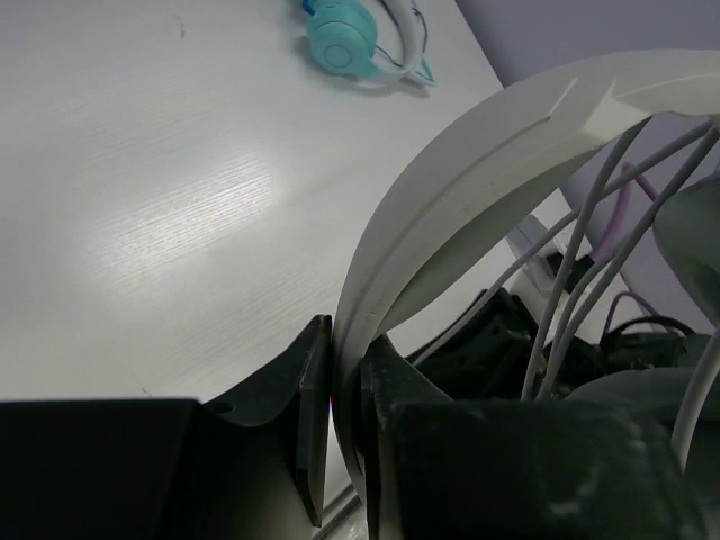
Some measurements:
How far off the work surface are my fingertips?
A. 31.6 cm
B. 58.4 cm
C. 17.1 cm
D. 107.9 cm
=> A
